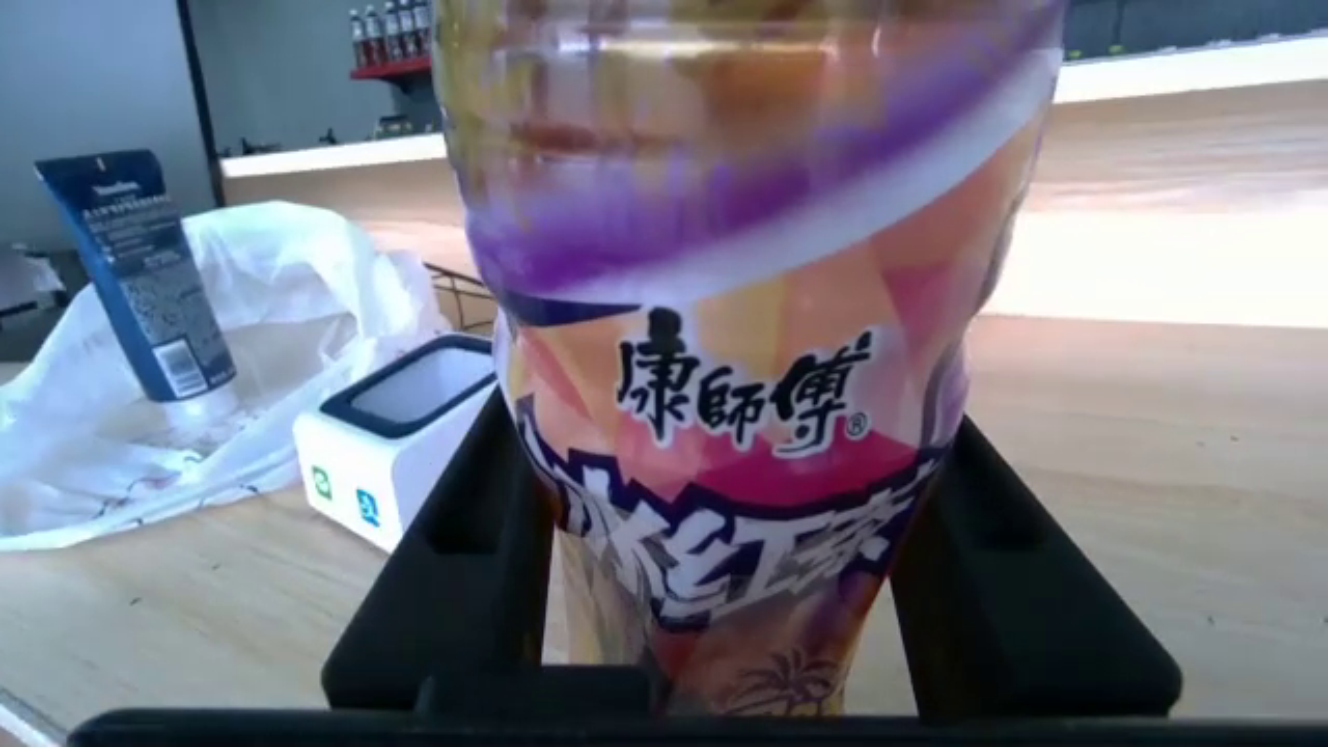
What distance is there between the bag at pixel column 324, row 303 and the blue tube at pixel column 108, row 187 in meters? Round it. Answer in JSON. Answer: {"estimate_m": 0.17}
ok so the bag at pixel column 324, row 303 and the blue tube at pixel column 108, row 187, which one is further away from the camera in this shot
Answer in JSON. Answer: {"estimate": "bag"}
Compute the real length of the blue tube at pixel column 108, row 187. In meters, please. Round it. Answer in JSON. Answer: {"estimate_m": 0.17}
